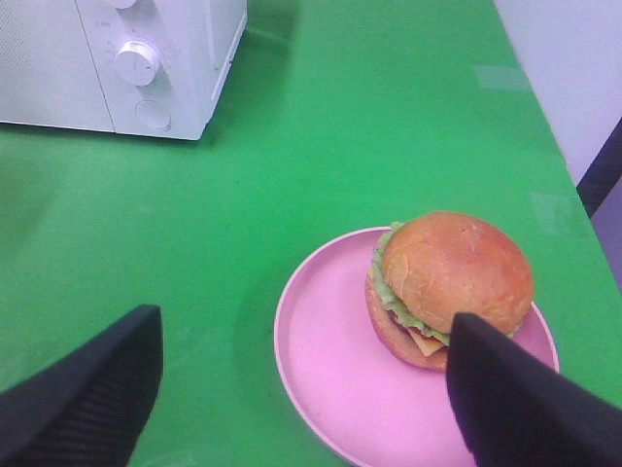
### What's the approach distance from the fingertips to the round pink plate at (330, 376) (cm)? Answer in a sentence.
The forward offset of the round pink plate at (330, 376) from the gripper's fingertips along the approach axis is 19.7 cm.

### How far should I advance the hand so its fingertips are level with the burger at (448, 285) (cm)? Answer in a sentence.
The forward offset of the burger at (448, 285) from the gripper's fingertips along the approach axis is 17.2 cm.

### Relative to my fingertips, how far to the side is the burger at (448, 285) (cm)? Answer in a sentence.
Measured left/right from the fingertips, the burger at (448, 285) sits 9.1 cm to the right.

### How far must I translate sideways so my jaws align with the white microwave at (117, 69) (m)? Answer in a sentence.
I need to move sideways to line up with the white microwave at (117, 69), and the move is 0.168 m to the left.

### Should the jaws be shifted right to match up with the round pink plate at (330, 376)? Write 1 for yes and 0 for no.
1

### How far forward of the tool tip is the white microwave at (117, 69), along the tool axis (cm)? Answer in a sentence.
The fingertips would draw level with the white microwave at (117, 69) after a forward move of 36.0 cm.

